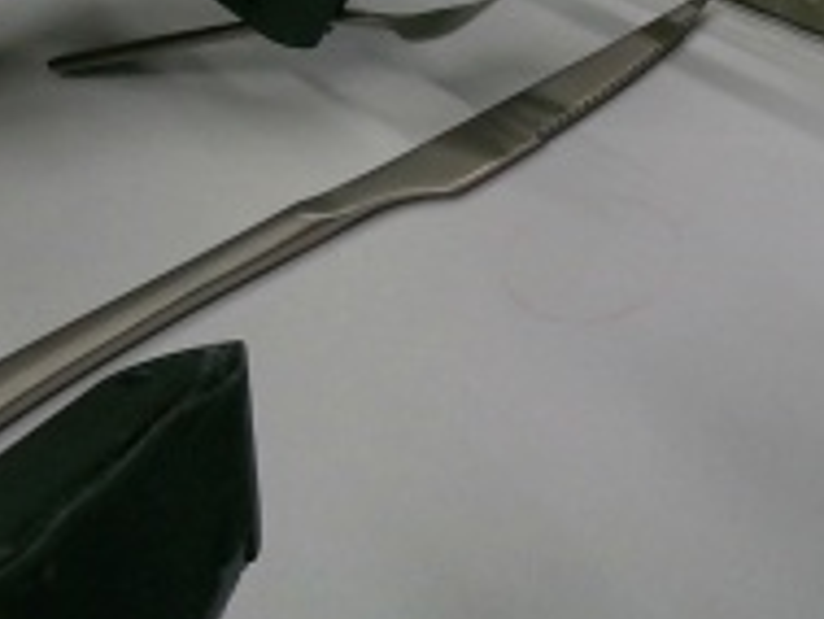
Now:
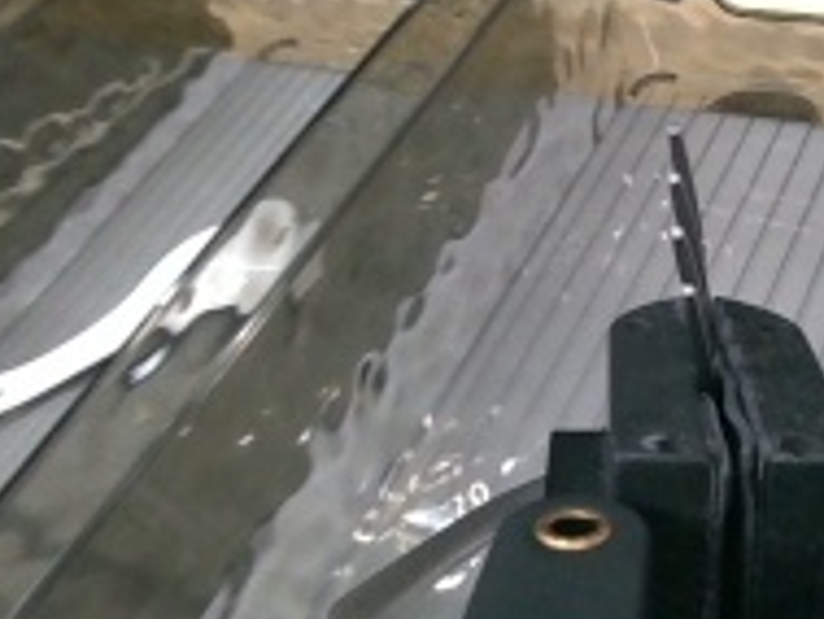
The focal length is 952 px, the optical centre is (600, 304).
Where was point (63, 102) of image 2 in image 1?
out of view
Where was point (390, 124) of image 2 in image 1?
out of view
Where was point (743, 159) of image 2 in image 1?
out of view
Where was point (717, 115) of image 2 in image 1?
out of view
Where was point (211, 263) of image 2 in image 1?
out of view
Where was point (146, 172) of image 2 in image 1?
out of view
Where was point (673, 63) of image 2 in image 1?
out of view
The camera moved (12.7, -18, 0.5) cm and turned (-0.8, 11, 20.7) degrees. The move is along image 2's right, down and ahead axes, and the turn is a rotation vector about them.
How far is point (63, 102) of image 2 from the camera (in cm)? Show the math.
Same point in image 1: out of view, so can't triangulate
Estimated depth ≈ 35.4 cm
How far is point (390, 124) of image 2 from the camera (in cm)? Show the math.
Same point in image 1: out of view, so can't triangulate
Estimated depth ≈ 26.8 cm
